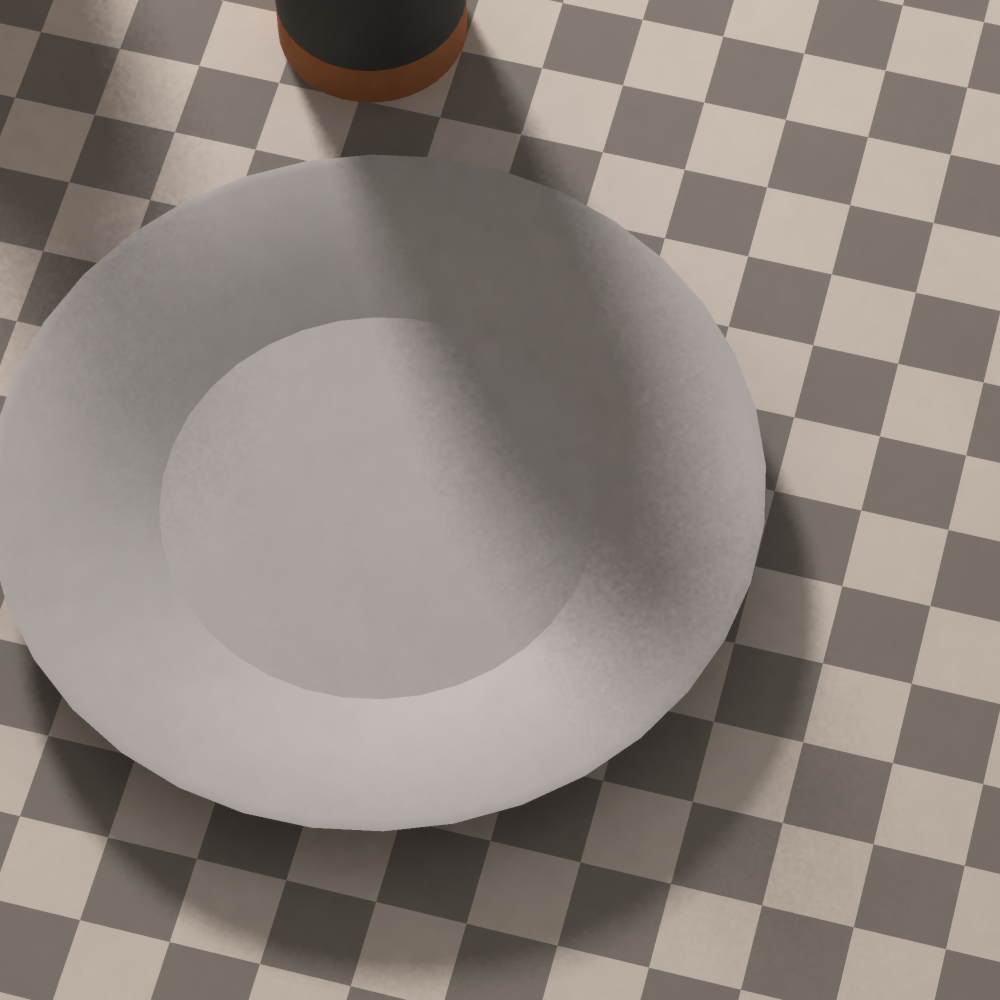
camera to the plate located at (378, 492) distance pls
No need to be exact. Say it as you would aloud.
One hundred four centimetres.
Say the depth of point (788, 601). No need to be exact. Say it as you would aloud.
One hundred three centimetres.
How much distance lies between the plate located at (378, 492) and point (439, 572), point to point? No need to be exact. Say it as you would aloud.
Three centimetres.
what depth is point (81, 393) at
No need to be exact. Say it as you would aloud.
One hundred five centimetres.
